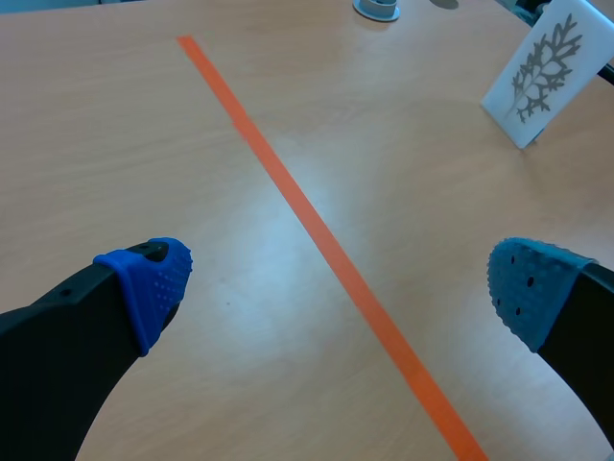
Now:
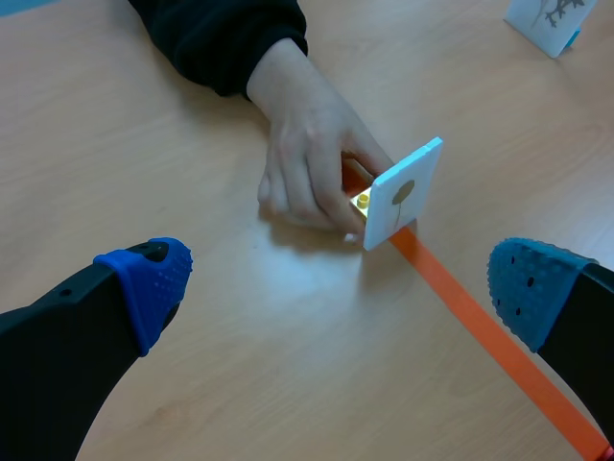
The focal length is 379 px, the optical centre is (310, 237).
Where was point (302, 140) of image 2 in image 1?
moved
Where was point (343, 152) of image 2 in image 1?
moved
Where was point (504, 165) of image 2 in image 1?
[468, 245]
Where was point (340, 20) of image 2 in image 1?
[335, 80]
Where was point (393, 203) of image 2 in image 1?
moved
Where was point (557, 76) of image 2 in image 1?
[522, 166]
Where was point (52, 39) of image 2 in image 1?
[43, 49]
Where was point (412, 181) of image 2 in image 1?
moved
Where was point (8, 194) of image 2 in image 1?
out of view
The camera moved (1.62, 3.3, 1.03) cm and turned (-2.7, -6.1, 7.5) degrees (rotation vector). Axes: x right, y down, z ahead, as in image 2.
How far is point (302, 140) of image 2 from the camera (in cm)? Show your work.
In image 1: it moved, so can't triangulate
Depth by eye ≈ 28.1 cm
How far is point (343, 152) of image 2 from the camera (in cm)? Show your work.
In image 1: it moved, so can't triangulate
Depth by eye ≈ 29.7 cm
